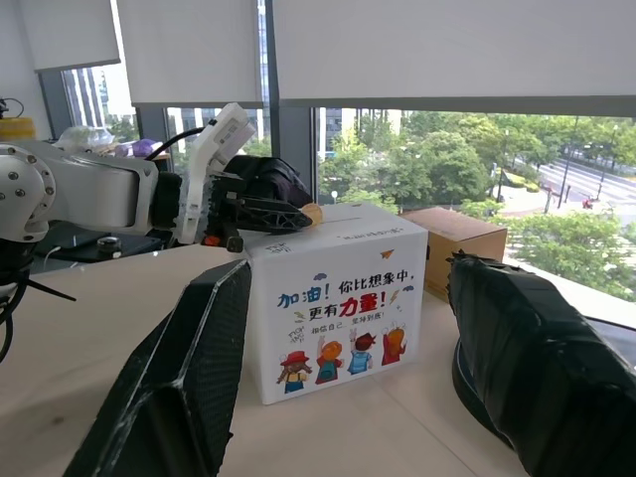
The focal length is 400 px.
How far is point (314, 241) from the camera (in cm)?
34.5
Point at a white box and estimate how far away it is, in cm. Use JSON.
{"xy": [338, 298], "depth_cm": 34.8}
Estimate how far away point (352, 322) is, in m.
0.360
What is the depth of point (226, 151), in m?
0.312
